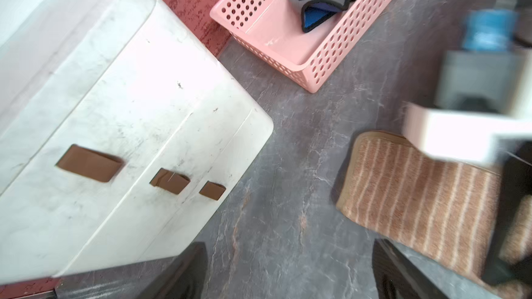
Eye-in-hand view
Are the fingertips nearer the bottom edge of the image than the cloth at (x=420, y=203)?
Yes.
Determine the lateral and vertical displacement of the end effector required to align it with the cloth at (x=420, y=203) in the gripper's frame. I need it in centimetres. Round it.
It's 16 centimeters right and 10 centimeters down in the gripper's frame.
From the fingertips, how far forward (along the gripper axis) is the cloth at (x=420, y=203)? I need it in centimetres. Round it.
It's 13 centimeters.
